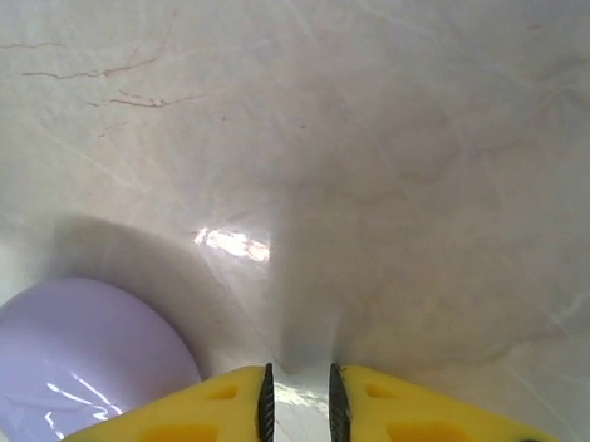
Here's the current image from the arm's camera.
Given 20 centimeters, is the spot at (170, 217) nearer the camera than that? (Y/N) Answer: Y
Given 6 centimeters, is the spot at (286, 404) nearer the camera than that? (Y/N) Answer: N
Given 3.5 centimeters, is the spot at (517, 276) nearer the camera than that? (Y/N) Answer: N
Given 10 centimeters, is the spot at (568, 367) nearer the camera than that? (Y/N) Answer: Y
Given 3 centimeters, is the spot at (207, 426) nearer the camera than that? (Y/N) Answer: N
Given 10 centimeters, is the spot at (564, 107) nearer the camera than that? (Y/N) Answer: Y
